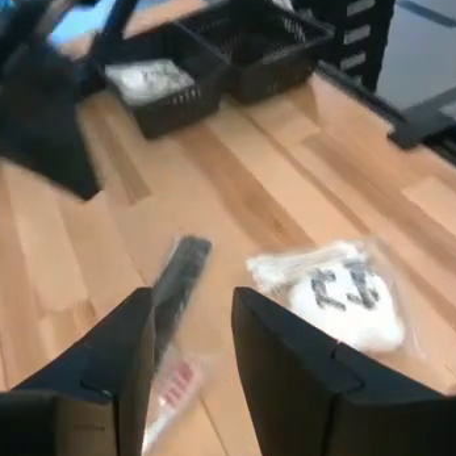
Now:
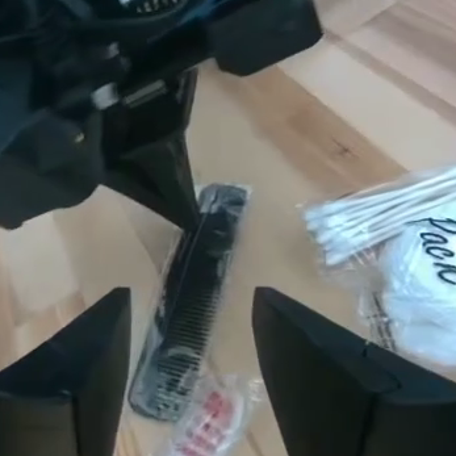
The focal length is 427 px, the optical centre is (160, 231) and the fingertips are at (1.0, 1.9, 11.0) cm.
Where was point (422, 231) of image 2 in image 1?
[313, 278]
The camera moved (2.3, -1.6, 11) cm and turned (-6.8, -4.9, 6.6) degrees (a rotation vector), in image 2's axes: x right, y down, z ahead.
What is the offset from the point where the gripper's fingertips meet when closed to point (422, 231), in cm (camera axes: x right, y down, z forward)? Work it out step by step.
In image 1: (313, 278)
Lens distortion: small
With the camera's turn undone = (313, 278) rotated by (6.8, 4.9, -6.6) degrees = (357, 207)
Disparity in x = 357 - 422 = -65 px
Pixels from centre = 357 - 160 = 197 px
Depth = (focal length * move right - pixels from centre * move ahead) / disparity = (427 * 2.3 - 197 * 11) / (-65) = (982.1 - 2167) / (-65) = -1184.9 / (-65) = 18.2 cm
Right of the camera ≈ 11.3 cm
Down from the camera ≈ 0.0 cm
From the fingertips = (right, down, depth) - fingertips = (11.3, 0.0, 18.2) - (1.0, 1.9, 11.0) = (10.3, -1.9, 7.2) cm
If I closed now, would that point be between the fingertips? no
